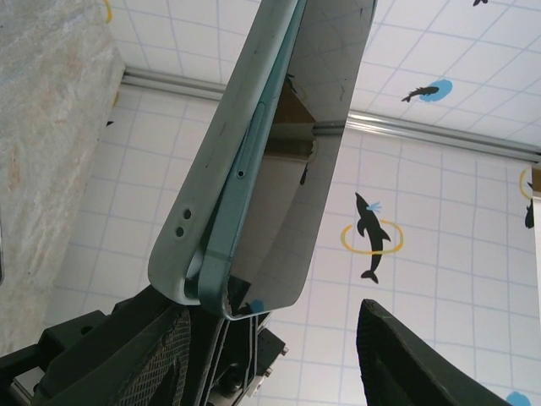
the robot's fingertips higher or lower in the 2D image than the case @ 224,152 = Lower
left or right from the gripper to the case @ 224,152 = Left
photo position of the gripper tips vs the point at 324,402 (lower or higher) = Higher
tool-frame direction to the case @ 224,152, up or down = Up
